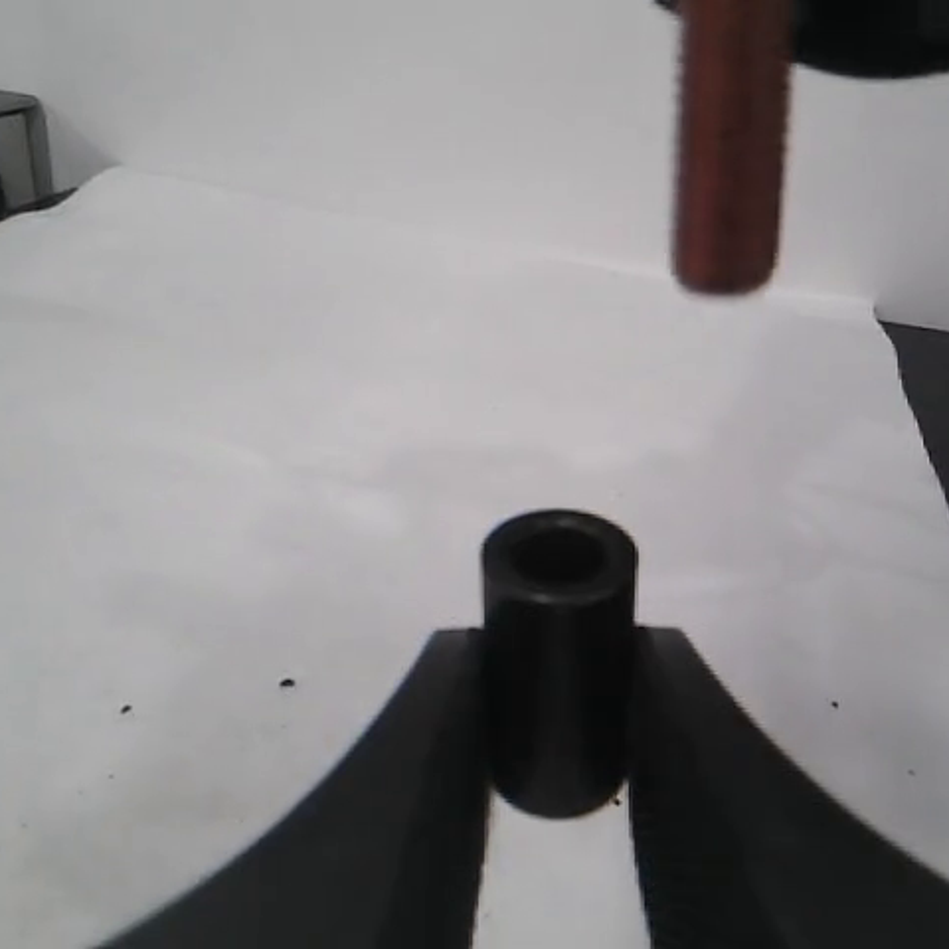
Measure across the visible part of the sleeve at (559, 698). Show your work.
True size ≈ 3.6 cm
Edges: (559, 509), (559, 817)
Size in the image = 817 - 509 = 308 px
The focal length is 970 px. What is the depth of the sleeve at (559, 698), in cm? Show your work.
Distance = focal length × true size / size in the image = 970 × 3.6 / 308 = 11.3 cm
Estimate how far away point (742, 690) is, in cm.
31.6
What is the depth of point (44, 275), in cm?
55.1
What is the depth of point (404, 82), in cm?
66.2
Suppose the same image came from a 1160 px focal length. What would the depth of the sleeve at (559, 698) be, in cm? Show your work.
Distance = focal length × true size / size in the image = 1160 × 3.6 / 308 = 13.6 cm
